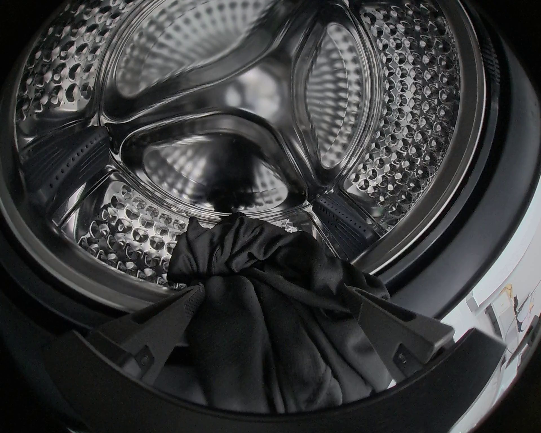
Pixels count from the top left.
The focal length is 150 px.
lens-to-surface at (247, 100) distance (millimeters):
177
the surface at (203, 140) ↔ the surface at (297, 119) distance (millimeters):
159
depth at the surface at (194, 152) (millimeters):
215
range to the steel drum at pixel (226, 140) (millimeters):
219
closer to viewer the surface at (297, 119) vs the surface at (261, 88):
surface at (261, 88)
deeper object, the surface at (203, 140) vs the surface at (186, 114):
surface at (203, 140)
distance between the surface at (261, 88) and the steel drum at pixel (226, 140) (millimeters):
98
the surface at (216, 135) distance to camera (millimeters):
207
